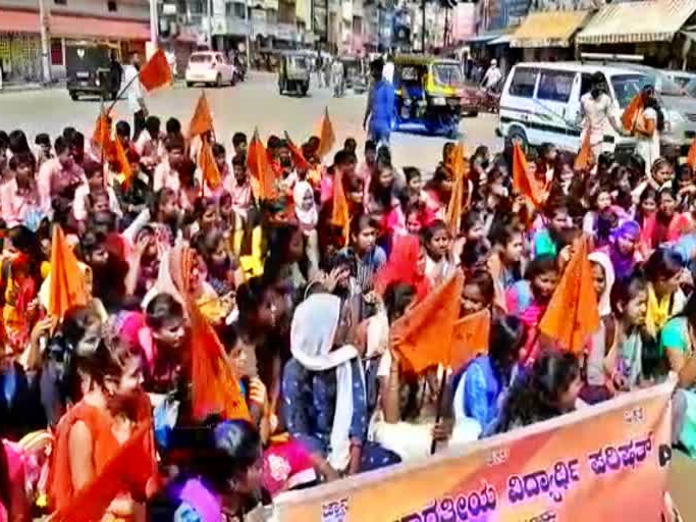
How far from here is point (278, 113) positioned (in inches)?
1050

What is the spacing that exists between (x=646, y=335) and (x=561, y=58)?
97.8 ft

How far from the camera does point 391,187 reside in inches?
322

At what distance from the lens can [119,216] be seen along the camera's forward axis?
7.03 metres

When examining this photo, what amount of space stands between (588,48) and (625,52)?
7.15 feet

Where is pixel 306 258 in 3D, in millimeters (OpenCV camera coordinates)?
(-274, -17, 6366)

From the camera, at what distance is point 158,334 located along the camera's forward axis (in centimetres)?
421

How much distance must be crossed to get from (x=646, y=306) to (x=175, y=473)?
2.72m

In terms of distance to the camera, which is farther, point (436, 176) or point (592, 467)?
point (436, 176)

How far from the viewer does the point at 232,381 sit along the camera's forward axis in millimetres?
3784

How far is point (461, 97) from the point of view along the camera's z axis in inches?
873

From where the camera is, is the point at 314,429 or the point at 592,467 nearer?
the point at 592,467

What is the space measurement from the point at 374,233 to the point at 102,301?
1777 millimetres

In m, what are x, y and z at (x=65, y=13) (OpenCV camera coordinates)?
(-14.53, -12.72, 49.99)

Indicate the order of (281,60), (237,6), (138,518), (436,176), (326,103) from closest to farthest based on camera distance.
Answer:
(138,518)
(436,176)
(326,103)
(281,60)
(237,6)

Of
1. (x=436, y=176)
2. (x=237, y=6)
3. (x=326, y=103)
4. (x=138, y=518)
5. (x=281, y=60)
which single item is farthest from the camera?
(x=237, y=6)

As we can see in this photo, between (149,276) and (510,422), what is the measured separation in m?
2.68

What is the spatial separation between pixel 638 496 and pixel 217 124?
2037 cm

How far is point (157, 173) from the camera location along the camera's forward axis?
9.02 m

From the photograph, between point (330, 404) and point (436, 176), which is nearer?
point (330, 404)

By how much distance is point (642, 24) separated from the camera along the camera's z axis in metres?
26.8

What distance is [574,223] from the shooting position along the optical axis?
22.7 feet

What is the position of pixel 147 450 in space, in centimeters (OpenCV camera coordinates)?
(-65, 61, 316)
